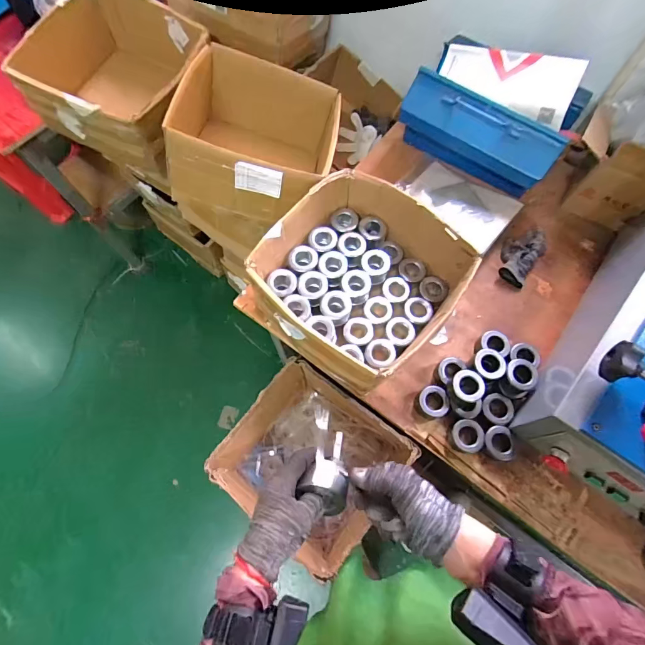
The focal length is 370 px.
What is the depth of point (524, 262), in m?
0.85
